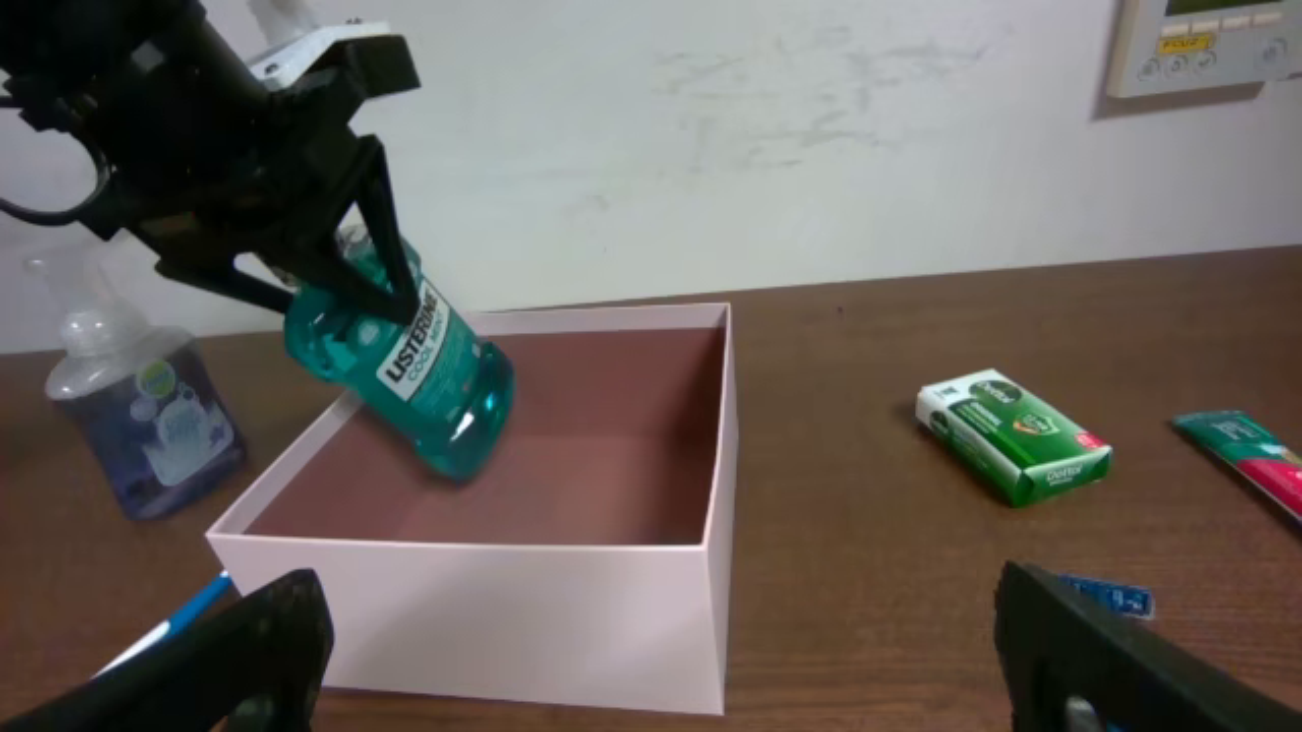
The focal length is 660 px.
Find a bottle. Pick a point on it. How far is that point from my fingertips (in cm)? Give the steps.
Where the fingertips would meet: pixel (643, 606), depth ≈ 9.5 cm
Bottle: pixel (129, 385), depth ≈ 39.2 cm
Forward = object depth - fingertip depth = 39.2 - 9.5 = 29.7 cm
Right of the fingertips ≈ -30.9 cm
Down from the fingertips ≈ -2.2 cm
Straight-line distance = √(forward² + right² + down²) = √(29.7² + (-30.9)² + (-2.2)²) = 42.9 cm
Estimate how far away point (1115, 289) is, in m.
0.54
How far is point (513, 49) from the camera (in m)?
0.54
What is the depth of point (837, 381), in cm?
46.8
